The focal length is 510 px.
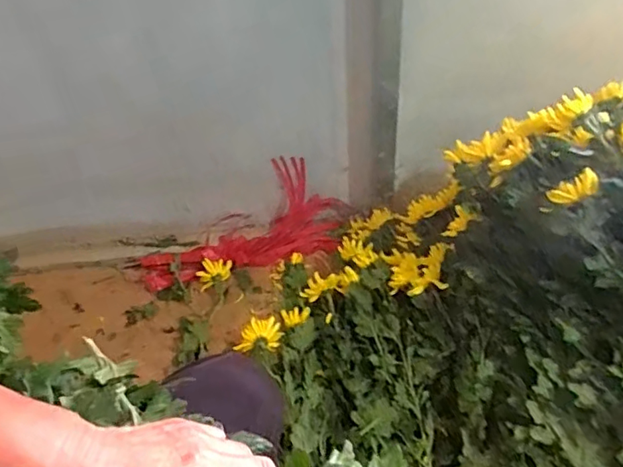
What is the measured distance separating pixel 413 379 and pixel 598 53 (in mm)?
720

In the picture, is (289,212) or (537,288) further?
(289,212)

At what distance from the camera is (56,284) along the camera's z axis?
1.07m

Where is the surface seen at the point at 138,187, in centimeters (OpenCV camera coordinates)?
(-37.7, -10.0, 111.3)

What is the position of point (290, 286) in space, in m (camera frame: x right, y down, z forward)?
(-0.041, 0.105, 1.010)

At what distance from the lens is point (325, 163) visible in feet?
3.59

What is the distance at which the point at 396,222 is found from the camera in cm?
102.7

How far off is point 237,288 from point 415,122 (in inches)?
19.89

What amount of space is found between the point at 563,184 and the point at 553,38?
0.49m

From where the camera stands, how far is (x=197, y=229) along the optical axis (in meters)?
1.15

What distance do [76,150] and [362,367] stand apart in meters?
0.71

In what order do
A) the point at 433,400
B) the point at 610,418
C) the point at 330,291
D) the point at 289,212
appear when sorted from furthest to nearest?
the point at 289,212, the point at 330,291, the point at 433,400, the point at 610,418

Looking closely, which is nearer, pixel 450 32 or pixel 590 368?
pixel 590 368

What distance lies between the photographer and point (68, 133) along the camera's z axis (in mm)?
1003

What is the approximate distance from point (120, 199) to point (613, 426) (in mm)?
977

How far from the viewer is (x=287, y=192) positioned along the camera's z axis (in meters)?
1.10

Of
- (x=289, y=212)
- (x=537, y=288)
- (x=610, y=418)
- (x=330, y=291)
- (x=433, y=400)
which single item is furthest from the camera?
(x=289, y=212)

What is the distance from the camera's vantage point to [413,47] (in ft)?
3.32

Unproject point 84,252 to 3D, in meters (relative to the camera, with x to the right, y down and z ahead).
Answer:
(-0.509, 0.042, 1.147)

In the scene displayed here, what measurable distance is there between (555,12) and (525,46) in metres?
0.07

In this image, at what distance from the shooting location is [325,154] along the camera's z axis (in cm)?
109.2

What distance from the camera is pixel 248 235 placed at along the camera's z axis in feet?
3.67

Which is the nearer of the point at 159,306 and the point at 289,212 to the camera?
the point at 159,306
